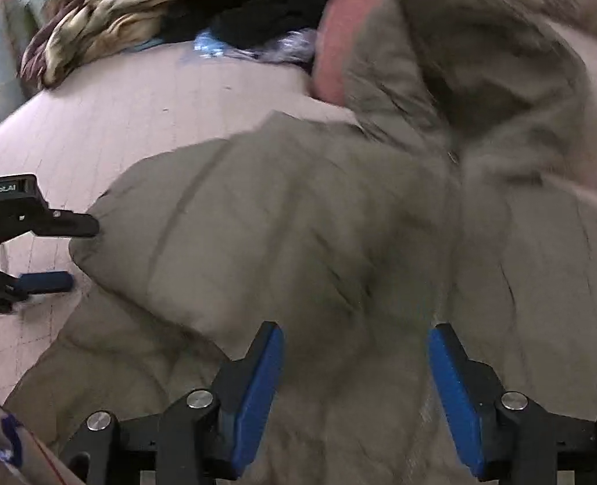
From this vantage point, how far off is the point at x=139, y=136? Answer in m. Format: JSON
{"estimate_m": 0.433}

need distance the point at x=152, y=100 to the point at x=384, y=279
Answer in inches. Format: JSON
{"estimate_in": 17.3}

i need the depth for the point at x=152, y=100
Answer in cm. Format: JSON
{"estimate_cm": 48.5}

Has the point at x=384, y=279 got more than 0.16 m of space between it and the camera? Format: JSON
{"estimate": true}

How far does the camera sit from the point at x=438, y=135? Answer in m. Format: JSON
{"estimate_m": 0.371}

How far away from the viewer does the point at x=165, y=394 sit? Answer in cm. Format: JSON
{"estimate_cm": 20.2}

